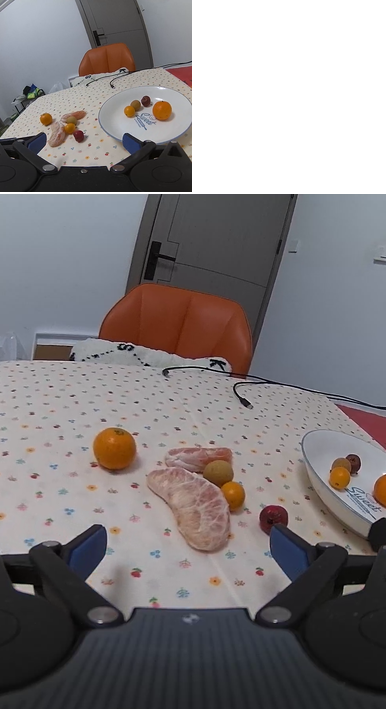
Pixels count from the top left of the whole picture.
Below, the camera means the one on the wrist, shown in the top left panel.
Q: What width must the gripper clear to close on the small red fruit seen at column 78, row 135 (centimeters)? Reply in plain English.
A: To grasp the small red fruit seen at column 78, row 135, the gripper must open about 2.2 centimeters.
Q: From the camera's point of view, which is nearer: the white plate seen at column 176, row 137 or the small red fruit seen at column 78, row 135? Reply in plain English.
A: Between the white plate seen at column 176, row 137 and the small red fruit seen at column 78, row 135, the one more in the foreground is the white plate.
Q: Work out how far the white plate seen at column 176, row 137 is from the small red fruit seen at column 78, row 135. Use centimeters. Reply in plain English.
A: distance from the white plate seen at column 176, row 137 to the small red fruit seen at column 78, row 135 is roughly 18.5 centimeters
